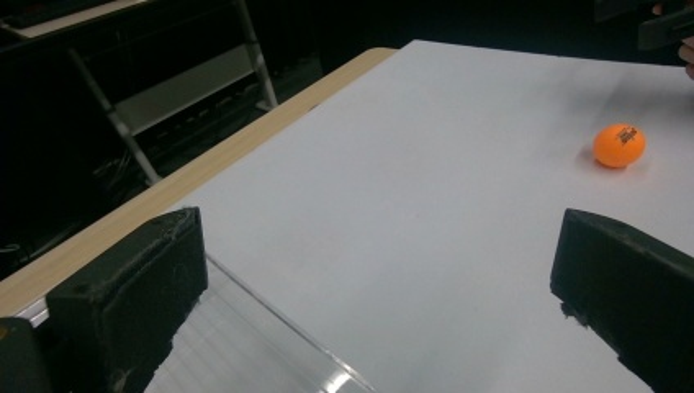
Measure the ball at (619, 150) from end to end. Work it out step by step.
Physical size ≈ 4.1 cm
Edge pixels: (619, 123), (619, 167)
Size in pixels = 167 - 123 = 44 px
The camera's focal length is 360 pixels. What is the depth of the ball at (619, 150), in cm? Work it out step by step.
Depth = focal length · physical size / size in pixels = 360 · 4.1 / 44 = 33.5 cm
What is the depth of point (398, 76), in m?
0.57
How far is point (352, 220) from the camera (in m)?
0.35
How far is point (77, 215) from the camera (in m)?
1.25
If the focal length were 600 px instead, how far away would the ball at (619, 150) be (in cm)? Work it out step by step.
Depth = focal length · physical size / size in pixels = 600 · 4.1 / 44 = 55.9 cm
